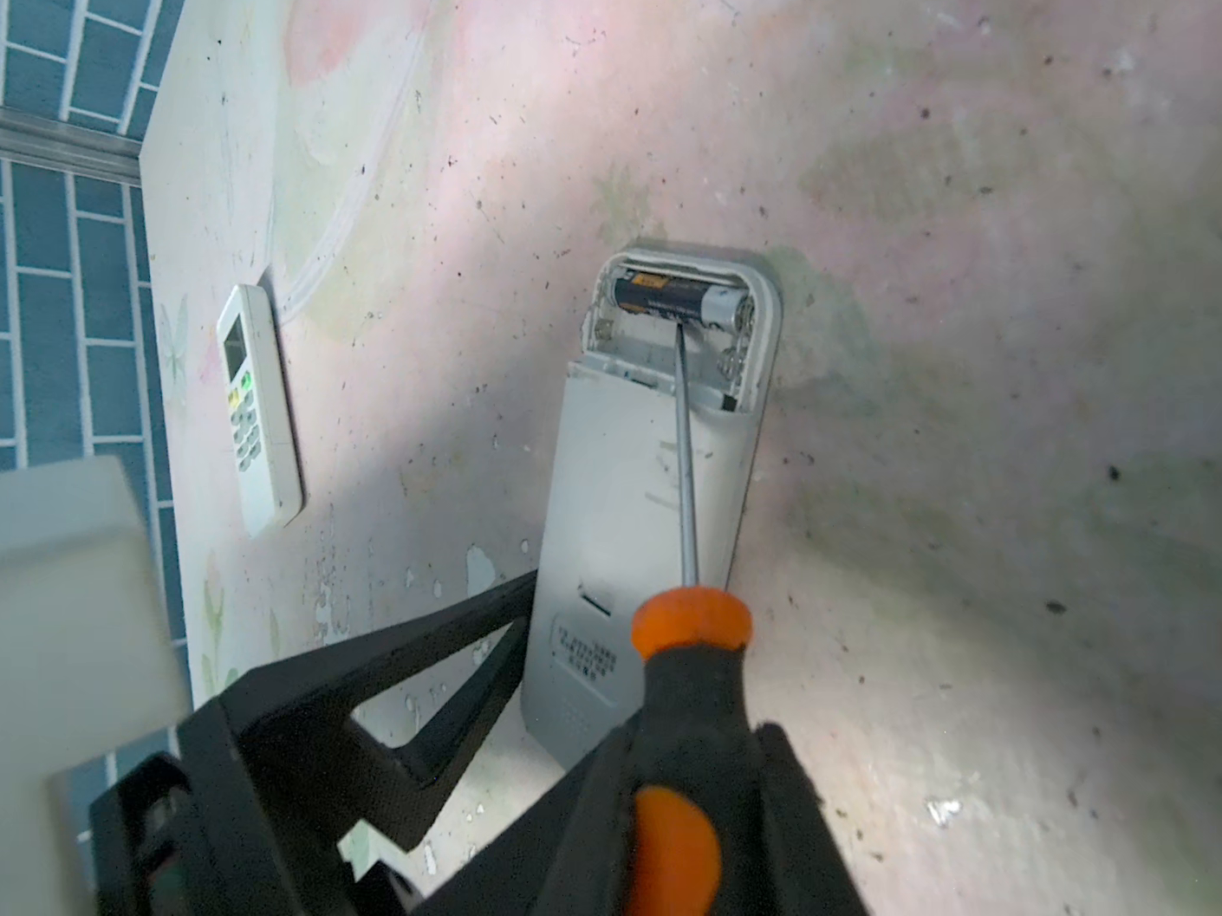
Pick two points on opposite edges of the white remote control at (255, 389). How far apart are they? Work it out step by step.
True span ≈ 13.0 cm
Edges: (240, 285), (275, 524)
Apparent span = √((275 − 240)² + (524 − 285)²) = 242 px
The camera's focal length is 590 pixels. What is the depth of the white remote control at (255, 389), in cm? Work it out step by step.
Depth = focal length × true span ÷ apparent span = 590 × 13.0 ÷ 242 = 31.7 cm
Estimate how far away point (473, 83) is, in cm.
21.0
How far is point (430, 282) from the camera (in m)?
0.233
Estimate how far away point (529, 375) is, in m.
0.194
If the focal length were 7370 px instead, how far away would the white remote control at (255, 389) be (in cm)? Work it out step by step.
Depth = focal length × true span ÷ apparent span = 7370 × 13.0 ÷ 242 = 395.9 cm
